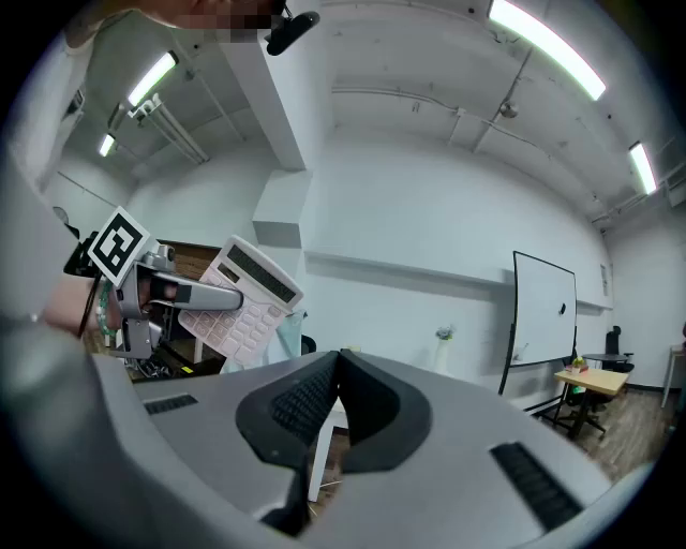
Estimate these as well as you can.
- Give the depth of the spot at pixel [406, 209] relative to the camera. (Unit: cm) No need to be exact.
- Around 131 cm
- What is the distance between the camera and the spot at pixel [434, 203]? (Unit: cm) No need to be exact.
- Around 132 cm
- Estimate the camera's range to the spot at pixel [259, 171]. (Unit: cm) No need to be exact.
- Around 158 cm
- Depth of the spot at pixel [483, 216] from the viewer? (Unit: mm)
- Around 1272 mm
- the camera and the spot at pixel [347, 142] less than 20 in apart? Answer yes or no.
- No
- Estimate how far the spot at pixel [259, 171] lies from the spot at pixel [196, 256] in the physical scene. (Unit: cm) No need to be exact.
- Around 123 cm
